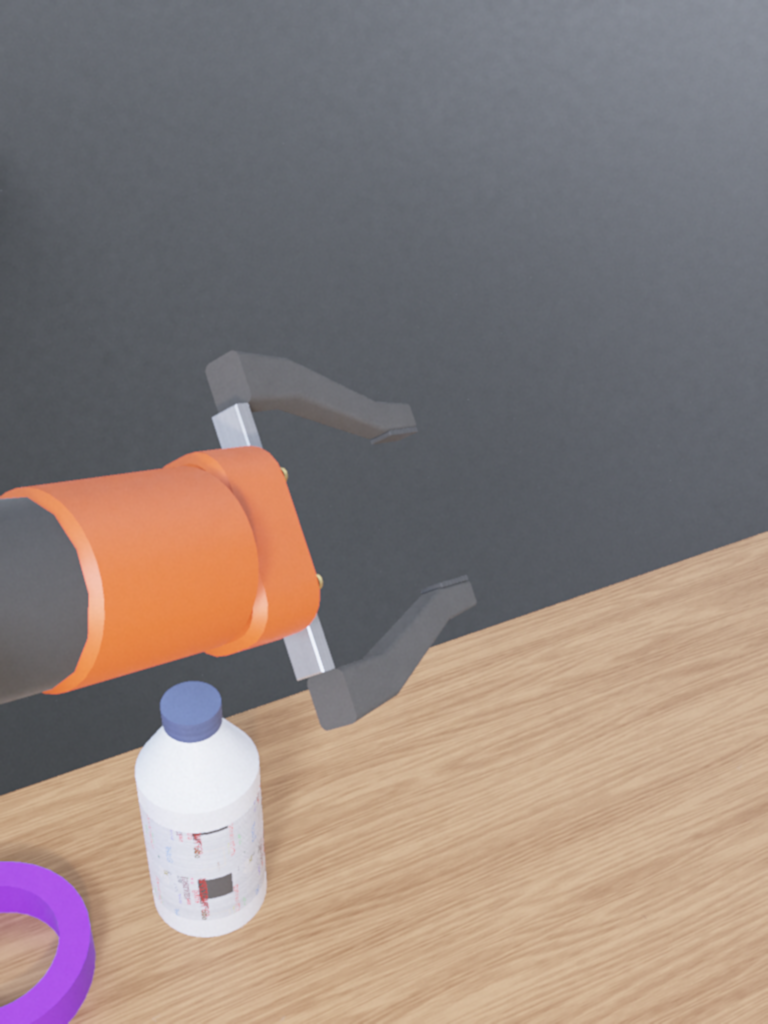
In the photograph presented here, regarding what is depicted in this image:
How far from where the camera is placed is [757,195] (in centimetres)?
308.4

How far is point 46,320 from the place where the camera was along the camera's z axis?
2529mm

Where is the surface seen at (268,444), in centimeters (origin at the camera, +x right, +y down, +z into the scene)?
(-20.1, -11.8, 219.8)

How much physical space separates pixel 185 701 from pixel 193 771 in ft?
0.12

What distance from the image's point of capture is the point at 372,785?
2.564 feet

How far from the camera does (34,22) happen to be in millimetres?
4064

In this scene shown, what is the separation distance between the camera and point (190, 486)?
34.4cm

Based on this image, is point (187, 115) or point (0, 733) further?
point (187, 115)

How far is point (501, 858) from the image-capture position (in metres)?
0.74

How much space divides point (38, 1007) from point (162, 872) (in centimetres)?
8.8

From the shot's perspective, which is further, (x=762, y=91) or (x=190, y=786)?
(x=762, y=91)

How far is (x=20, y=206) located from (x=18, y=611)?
2870 millimetres

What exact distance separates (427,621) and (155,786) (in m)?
0.27

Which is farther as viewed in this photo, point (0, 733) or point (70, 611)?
point (0, 733)

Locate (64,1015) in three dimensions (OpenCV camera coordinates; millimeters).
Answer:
(-164, 258, 647)

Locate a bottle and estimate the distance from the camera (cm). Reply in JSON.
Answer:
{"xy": [202, 815], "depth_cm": 63.3}

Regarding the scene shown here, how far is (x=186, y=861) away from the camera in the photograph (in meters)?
0.66

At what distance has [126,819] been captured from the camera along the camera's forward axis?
0.76 metres
